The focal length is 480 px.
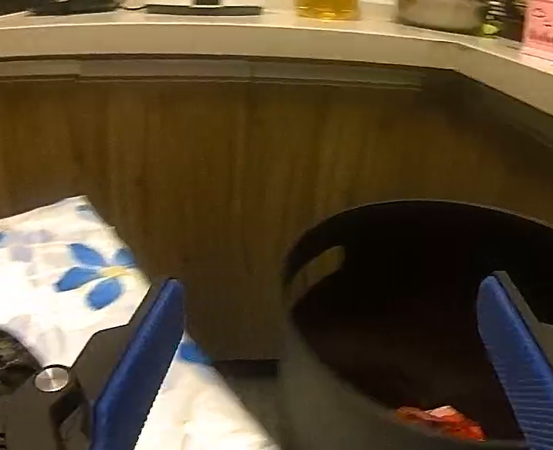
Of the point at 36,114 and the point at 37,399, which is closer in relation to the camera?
the point at 37,399

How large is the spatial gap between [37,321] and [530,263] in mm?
365

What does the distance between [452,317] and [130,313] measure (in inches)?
9.86

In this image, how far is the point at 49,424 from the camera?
70 millimetres

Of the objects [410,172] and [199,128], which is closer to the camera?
[199,128]

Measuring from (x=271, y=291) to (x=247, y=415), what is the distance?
668 millimetres

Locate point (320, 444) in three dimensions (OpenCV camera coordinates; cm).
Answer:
(1.9, 10.6, 21.1)

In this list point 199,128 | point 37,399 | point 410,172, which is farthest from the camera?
point 410,172

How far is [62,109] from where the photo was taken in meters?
0.733

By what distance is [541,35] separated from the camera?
692mm

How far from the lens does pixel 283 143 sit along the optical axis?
0.796m

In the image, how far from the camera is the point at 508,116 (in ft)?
2.024

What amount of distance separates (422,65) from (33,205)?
0.735 meters

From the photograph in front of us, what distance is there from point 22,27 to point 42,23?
46 mm

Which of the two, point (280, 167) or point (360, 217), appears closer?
point (360, 217)

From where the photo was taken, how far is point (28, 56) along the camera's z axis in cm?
67.5

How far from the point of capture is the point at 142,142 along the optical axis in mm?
772

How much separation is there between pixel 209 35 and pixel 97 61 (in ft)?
0.627

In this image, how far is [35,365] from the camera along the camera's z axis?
203 mm

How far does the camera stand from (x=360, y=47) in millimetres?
714

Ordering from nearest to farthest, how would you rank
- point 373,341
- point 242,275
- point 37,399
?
point 37,399 → point 373,341 → point 242,275

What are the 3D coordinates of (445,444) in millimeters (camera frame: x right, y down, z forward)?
(59, 83, 155)

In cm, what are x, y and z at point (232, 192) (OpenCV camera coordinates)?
(-7.7, -5.5, 83.0)
